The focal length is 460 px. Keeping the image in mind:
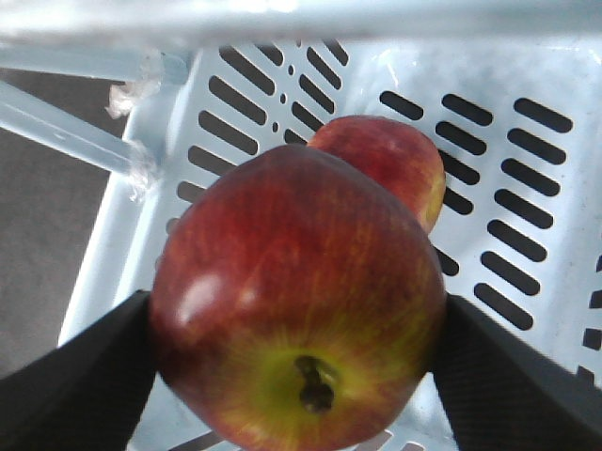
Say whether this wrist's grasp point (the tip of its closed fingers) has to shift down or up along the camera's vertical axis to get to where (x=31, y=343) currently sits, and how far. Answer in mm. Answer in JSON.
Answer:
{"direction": "down", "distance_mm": 89}

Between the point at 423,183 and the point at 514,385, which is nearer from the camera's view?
the point at 514,385

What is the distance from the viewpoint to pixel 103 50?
163 mm

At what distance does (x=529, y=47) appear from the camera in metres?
0.27

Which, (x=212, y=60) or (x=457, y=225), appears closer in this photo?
(x=212, y=60)

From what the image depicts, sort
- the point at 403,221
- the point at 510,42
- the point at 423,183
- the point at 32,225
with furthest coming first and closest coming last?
the point at 32,225
the point at 510,42
the point at 423,183
the point at 403,221

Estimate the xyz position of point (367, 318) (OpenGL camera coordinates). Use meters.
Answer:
(0.013, -0.022, -0.091)

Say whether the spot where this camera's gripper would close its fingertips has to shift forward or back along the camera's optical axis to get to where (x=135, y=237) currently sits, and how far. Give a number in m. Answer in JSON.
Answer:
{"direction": "forward", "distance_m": 0.073}

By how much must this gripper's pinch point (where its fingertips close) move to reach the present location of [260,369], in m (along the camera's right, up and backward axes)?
(-0.008, -0.002, 0.026)

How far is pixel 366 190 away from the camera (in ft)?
0.34

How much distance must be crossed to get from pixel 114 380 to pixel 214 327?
2.1cm

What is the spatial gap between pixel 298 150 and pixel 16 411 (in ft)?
0.24

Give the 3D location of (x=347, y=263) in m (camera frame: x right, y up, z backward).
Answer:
(0.009, -0.010, -0.090)

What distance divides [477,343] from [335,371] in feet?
0.10

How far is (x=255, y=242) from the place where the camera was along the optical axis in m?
0.09

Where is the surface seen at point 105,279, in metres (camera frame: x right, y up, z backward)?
(-0.077, -0.028, -0.187)

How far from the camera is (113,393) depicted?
0.294ft

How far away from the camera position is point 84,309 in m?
0.18

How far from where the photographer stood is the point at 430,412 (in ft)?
0.83

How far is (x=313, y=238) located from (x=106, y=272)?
4.98 inches

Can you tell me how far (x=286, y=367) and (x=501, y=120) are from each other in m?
0.23

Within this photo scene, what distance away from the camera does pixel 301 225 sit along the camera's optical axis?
92mm

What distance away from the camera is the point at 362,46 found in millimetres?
300

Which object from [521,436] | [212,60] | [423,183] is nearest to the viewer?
[521,436]

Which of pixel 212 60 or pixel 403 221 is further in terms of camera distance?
pixel 212 60

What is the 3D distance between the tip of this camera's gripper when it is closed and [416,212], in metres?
0.12

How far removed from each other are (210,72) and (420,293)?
14.6 centimetres
